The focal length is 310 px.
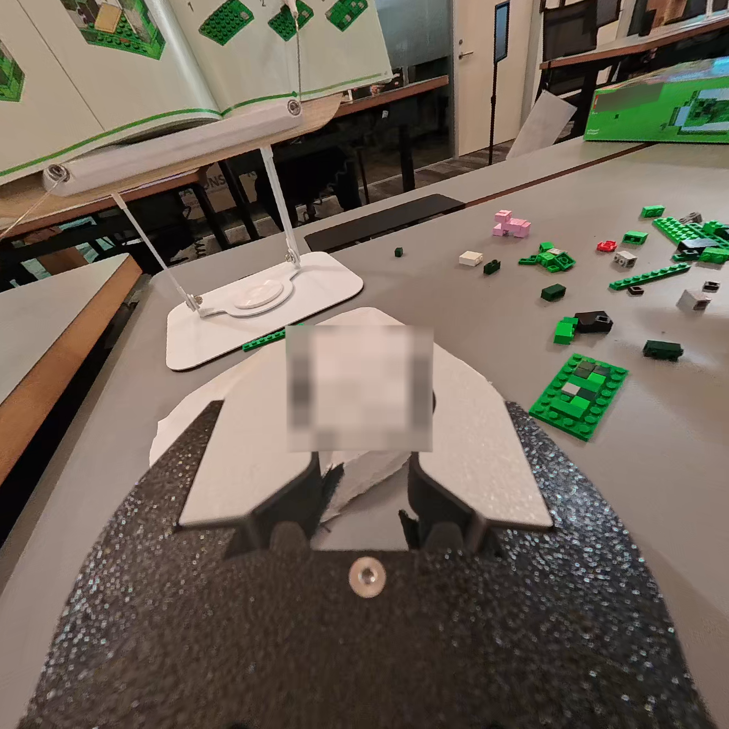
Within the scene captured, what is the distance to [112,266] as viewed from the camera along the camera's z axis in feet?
1.522

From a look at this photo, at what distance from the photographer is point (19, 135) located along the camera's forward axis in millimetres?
204

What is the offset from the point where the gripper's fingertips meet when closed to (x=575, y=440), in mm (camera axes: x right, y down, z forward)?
(117, 52, 26)

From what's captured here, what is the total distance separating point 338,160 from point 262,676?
179.2cm

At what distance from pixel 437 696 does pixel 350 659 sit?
1.2cm

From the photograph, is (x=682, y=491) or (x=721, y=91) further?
(x=721, y=91)

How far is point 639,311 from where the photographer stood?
0.766 ft

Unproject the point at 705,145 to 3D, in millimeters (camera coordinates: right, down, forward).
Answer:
(510, -328, 458)

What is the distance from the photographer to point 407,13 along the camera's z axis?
9.590 feet

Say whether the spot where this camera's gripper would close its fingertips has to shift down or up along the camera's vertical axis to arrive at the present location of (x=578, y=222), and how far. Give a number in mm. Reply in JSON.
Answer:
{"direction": "up", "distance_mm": 159}

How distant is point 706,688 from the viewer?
10.0cm

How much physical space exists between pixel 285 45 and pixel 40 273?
3364 millimetres

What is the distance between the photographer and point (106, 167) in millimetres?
225

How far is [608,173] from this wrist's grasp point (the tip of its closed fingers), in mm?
550

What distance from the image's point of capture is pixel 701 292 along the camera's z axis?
223 mm

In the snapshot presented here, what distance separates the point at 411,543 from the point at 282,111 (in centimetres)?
34.7

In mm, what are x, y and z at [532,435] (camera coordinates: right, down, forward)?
(44, 19, 81)

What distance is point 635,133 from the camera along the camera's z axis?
52.8 cm

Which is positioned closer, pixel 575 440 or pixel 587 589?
pixel 587 589

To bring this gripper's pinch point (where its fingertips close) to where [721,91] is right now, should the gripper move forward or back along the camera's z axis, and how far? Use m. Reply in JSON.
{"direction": "forward", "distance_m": 0.279}

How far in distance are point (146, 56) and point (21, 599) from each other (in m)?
0.356

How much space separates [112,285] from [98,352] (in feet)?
0.331

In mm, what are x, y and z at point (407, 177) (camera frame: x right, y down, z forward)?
(275, -1183, 1931)

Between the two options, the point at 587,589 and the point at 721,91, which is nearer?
the point at 587,589

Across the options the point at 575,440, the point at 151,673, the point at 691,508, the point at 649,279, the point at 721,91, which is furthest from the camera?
the point at 721,91

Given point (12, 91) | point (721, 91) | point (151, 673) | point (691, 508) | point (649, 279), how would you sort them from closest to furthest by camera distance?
point (151, 673)
point (691, 508)
point (12, 91)
point (649, 279)
point (721, 91)

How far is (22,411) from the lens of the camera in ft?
0.796
